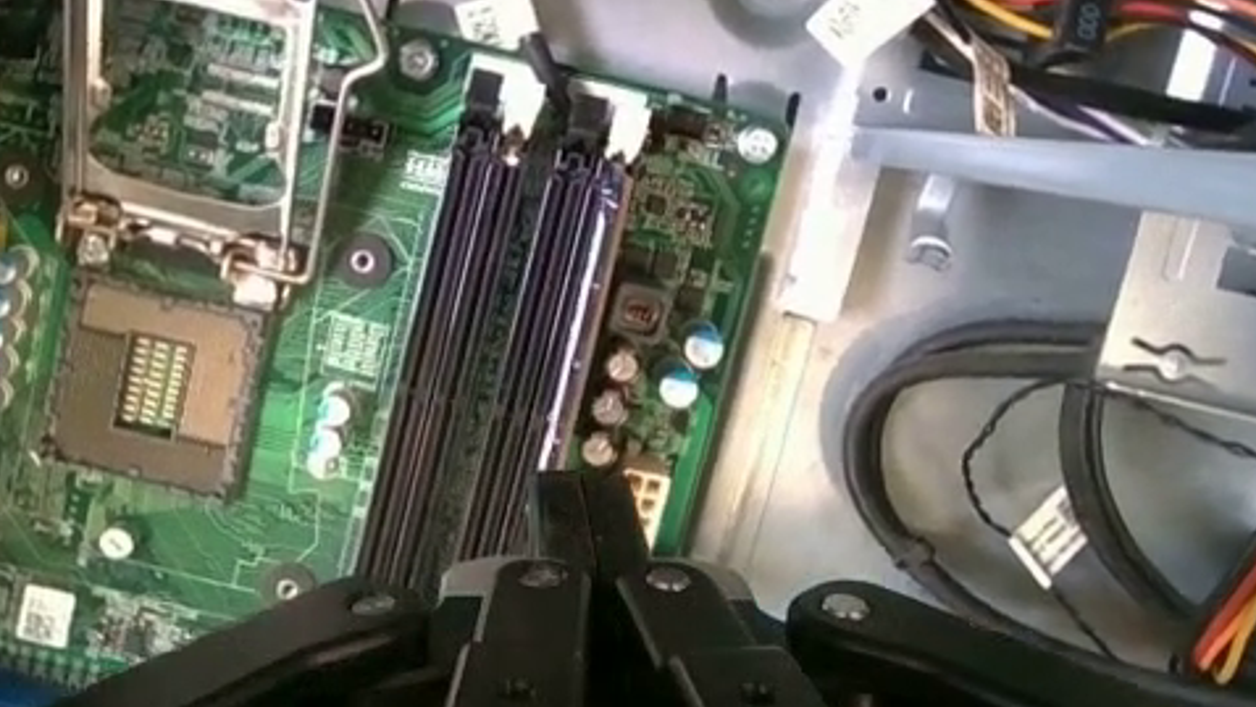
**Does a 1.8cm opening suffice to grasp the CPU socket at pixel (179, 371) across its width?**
no

